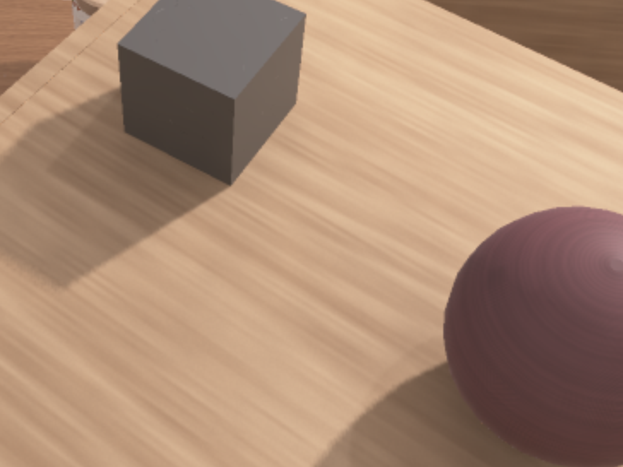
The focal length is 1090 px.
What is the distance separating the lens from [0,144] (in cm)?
37.7

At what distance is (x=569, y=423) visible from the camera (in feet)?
0.93

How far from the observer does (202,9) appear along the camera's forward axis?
1.179 feet

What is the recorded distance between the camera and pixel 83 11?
0.71 metres

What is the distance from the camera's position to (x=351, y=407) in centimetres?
33.2

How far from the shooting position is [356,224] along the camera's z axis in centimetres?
37.0

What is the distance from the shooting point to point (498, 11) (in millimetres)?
502

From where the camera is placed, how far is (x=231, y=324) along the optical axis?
13.55 inches

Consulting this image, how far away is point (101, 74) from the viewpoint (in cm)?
39.9
